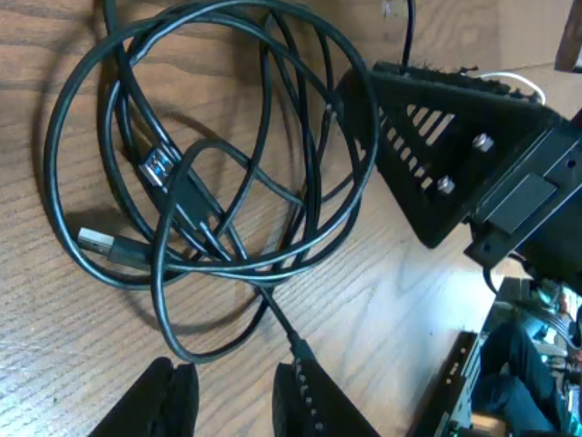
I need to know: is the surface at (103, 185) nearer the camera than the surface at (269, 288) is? yes
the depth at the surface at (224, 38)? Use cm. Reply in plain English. The camera is 23.5cm from the surface at (224, 38).
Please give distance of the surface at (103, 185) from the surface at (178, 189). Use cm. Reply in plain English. About 3.0cm apart.
